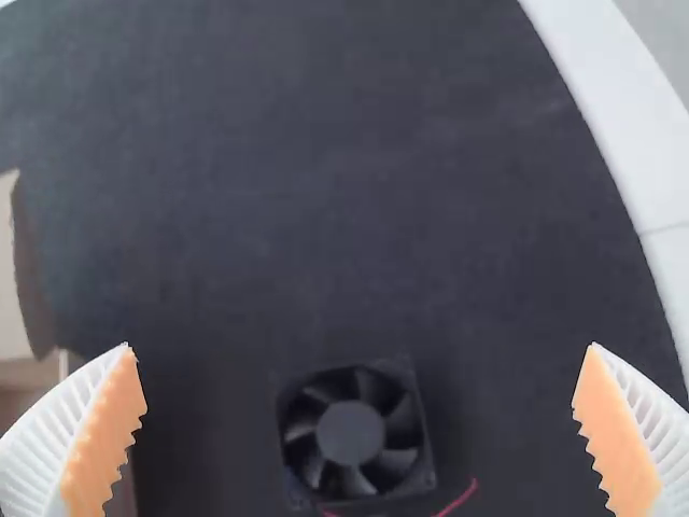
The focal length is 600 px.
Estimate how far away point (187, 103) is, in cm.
52.9
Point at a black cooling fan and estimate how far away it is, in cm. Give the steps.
Location: (352, 425)
Endpoints: (282, 446), (424, 422)
Size in pixels = sqrt((424 - 282)^2 + (446 - 422)^2) = 144 px
True size ≈ 9.0 cm
Distance = focal length * true size / size in pixels = 600 * 9.0 / 144 = 37.5 cm
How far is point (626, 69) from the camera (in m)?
0.502
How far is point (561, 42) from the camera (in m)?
0.522
